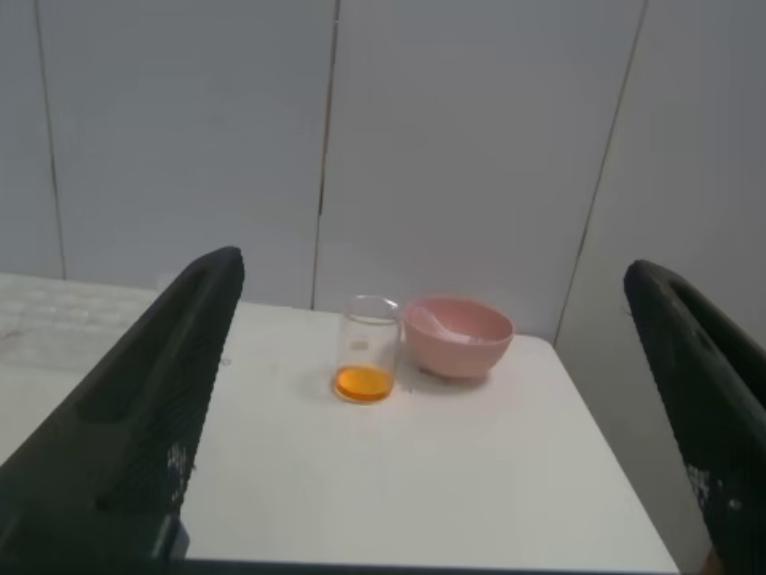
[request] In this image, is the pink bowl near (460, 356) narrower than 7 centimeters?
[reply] no
